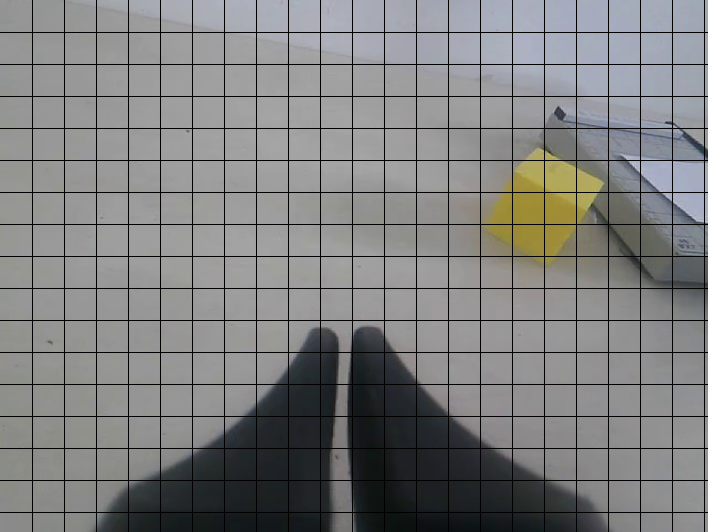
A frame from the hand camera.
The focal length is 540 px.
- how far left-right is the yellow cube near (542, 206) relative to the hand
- Right 14.3 cm.
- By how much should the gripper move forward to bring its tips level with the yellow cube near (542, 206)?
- 29.7 cm.
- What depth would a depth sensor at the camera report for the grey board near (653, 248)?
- 45.8 cm.
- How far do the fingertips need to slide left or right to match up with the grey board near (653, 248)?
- Right 24.9 cm.
